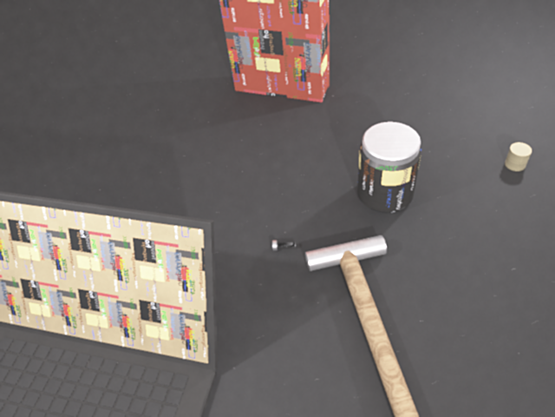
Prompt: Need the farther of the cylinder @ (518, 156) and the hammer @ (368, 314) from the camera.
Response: The cylinder.

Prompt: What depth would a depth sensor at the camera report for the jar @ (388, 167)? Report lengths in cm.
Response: 67.6 cm.

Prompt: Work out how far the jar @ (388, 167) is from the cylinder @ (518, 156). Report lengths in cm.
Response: 23.6 cm.

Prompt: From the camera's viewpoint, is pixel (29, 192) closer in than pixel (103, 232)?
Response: No.

